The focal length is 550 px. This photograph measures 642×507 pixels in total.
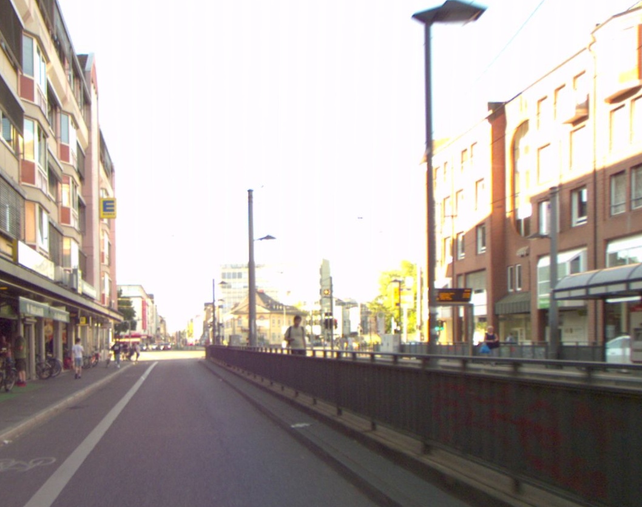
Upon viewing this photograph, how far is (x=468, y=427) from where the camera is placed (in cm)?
482

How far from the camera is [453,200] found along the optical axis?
4908 cm

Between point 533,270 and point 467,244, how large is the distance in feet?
27.4

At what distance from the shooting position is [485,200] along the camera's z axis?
45.9 m

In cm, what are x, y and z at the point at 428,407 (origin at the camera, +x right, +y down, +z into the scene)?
(94, 146, 545)

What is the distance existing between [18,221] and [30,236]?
1.14 meters

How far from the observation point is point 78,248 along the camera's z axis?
1046 inches

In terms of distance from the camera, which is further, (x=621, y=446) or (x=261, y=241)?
(x=261, y=241)

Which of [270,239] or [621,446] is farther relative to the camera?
[270,239]

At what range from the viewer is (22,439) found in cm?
858

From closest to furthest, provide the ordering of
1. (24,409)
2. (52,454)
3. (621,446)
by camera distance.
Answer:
(621,446) < (52,454) < (24,409)

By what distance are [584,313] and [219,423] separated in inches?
1317

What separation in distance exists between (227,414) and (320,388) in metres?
3.30

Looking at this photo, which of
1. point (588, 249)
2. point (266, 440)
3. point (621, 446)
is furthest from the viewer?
point (588, 249)

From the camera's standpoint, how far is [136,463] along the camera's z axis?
22.3 feet

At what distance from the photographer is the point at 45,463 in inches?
263

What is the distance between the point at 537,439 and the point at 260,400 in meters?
9.28

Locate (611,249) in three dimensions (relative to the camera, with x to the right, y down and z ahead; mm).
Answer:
(13640, 218, 32680)

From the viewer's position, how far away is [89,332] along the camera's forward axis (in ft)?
103

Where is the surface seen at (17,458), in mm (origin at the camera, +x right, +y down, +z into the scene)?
(-4439, 2954, 6987)

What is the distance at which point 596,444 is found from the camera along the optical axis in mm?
3492

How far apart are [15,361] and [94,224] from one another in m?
16.6

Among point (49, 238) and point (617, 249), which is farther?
point (617, 249)
